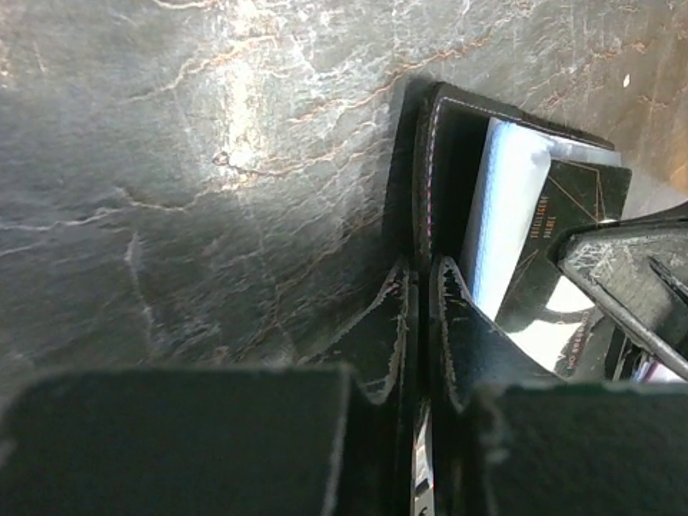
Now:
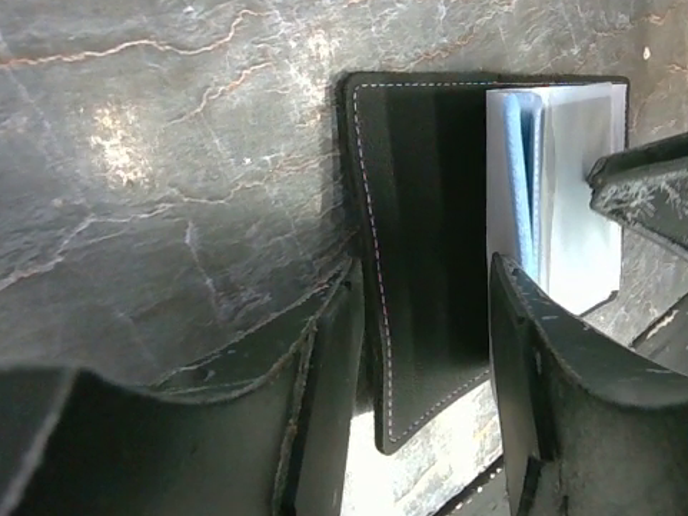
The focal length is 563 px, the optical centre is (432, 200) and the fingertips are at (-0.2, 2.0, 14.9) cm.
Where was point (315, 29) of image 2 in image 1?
[331, 2]
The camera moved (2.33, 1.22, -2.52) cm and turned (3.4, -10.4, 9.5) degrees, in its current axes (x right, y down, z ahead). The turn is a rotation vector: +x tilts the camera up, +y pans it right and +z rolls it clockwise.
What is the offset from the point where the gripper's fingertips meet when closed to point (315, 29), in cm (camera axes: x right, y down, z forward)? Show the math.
Same point in image 1: (331, 2)
Lens distortion: small
Without the rotation = (331, 2) rotated by (-3.4, 10.4, -9.5) degrees = (407, 53)
Parallax in x = 407 - 315 = 92 px
Pixels from centre = 407 - 432 = -25 px
Depth = (focal length * move right - pixels from centre * move ahead) / parallax = (563 * 2.33 - (-25) * (-2.52)) / 92 = (1311.79 - 63) / 92 = 1248.79 / 92 = 13.6 cm
Right of the camera = (x - centre x) * depth / focal length = (315 - 432) * 13.6 / 563 = -2.8 cm
Down from the camera = (y - centre y) * depth / focal length = (29 - 200) * 13.6 / 563 = -4.1 cm
Offset = (right, down, depth) - fingertips = (-2.8, -4.1, 13.6) - (-0.2, 2.0, 14.9) = (-2.6, -6.1, -1.3) cm
Between the fingers? no
